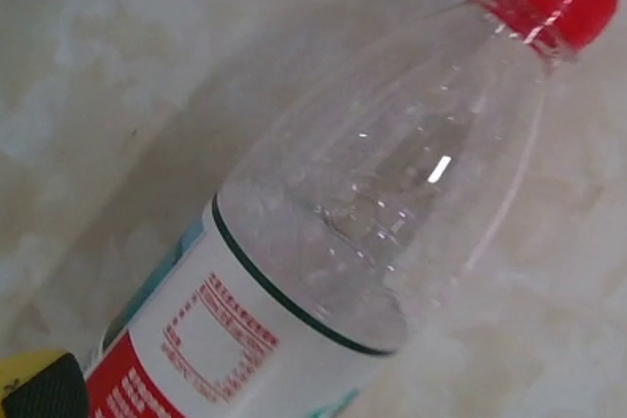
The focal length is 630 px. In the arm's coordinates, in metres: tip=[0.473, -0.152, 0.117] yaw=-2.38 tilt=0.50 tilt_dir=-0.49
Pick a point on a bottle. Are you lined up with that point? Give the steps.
Bottle: pixel (342, 230)
Going straight down, the gripper lands at: (425, 319)
Gap right in the picture ≈ -0.019 m
Gap up in the picture ≈ 0.019 m
Picture right, in the arm's axes = (cos(yaw), sin(yaw)) = (cos(-2.38), sin(-2.38)) = (-0.724, -0.690)
Picture up, in the arm's axes = (-sin(yaw), cos(yaw)) = (0.690, -0.724)
Move = gap right × picture right + gap up × picture up = -0.019 × (-0.724, -0.690) + 0.019 × (0.690, -0.724) = (0.027, -0.001) m
New position = tip + move = (0.473, -0.152) + (0.027, -0.001) = (0.500, -0.153) m
Length of the move = √(0.027² + (-0.001)²) = 0.027 m
Lined up (within 0.02 m)? 0.027 ≥ 0.02, so no
